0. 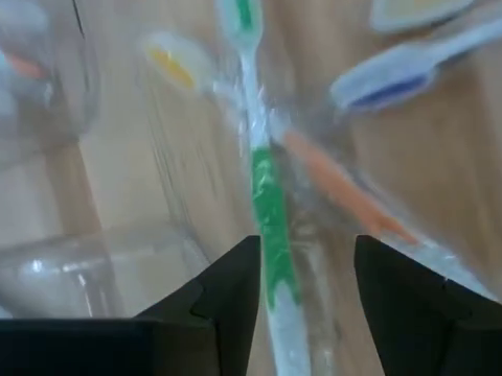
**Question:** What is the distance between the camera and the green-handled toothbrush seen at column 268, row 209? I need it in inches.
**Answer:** 4.8 inches.

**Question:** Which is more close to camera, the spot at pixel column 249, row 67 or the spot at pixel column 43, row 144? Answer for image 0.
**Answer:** The spot at pixel column 249, row 67.

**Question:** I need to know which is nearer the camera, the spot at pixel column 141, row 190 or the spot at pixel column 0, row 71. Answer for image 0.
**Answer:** The spot at pixel column 141, row 190.

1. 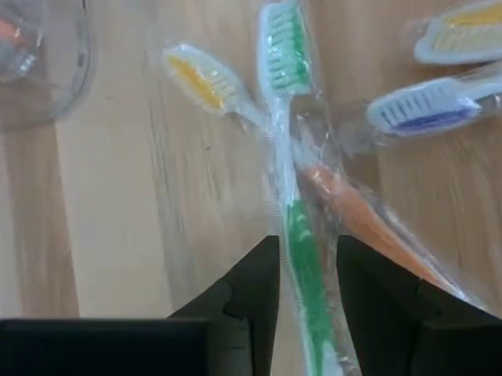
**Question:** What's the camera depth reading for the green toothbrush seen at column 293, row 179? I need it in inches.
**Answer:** 4.4 inches.

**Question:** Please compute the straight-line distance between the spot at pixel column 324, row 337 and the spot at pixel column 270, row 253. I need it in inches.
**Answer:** 1.7 inches.

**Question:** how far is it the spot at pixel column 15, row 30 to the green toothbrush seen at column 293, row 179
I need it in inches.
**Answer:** 5.1 inches.

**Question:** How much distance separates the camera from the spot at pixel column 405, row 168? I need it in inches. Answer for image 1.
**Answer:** 4.3 inches.

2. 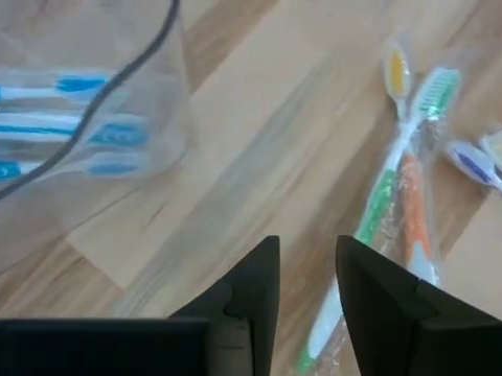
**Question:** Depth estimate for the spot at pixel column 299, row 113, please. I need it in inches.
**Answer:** 7.9 inches.

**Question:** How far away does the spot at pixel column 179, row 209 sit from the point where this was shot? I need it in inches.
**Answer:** 7.6 inches.

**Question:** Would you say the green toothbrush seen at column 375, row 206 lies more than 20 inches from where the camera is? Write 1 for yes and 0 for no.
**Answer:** 0

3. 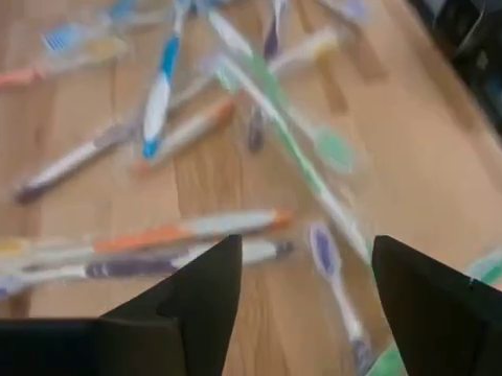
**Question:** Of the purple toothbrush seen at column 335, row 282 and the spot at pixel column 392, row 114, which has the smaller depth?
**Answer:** The purple toothbrush seen at column 335, row 282.

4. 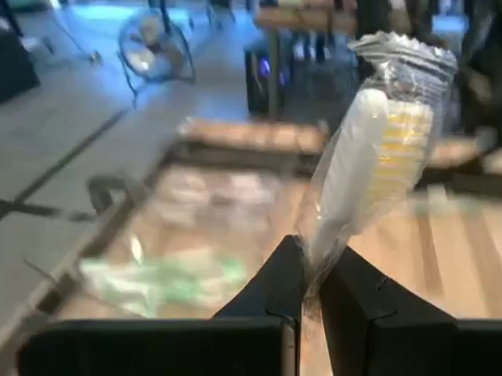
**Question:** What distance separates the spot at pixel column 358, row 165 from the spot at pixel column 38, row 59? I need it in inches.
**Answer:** 183.4 inches.

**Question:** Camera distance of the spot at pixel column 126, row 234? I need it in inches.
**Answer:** 21.4 inches.

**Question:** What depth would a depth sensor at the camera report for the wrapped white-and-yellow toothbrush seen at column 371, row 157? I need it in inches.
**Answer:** 3.1 inches.

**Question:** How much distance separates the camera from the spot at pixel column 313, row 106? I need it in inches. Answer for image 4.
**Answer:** 97.8 inches.

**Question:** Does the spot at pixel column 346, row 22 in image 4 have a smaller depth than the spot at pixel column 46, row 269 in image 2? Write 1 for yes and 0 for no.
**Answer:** 0

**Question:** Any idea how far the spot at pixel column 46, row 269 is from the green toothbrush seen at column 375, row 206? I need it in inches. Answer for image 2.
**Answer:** 7.2 inches.

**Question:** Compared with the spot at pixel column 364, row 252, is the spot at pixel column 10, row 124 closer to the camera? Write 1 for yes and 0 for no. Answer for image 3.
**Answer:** 0

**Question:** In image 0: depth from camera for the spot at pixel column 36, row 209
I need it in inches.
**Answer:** 7.8 inches.

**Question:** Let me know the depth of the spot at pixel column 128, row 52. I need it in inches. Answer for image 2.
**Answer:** 8.1 inches.

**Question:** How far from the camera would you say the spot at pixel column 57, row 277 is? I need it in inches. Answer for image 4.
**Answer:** 18.5 inches.

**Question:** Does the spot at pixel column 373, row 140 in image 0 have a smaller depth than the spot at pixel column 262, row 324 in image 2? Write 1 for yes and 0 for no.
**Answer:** 0

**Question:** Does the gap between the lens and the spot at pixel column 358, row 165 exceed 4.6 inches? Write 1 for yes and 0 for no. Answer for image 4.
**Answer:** 0

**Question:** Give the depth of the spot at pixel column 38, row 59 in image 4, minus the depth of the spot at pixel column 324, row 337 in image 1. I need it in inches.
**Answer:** 148.2 inches.

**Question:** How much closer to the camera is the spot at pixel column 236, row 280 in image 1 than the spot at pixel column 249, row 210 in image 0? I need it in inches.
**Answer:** 2.7 inches.

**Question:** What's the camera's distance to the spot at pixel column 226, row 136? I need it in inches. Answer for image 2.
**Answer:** 7.8 inches.

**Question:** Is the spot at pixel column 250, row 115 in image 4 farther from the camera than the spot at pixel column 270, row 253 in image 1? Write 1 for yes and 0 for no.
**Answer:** 1

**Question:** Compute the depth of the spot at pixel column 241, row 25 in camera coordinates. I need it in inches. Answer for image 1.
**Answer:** 4.9 inches.

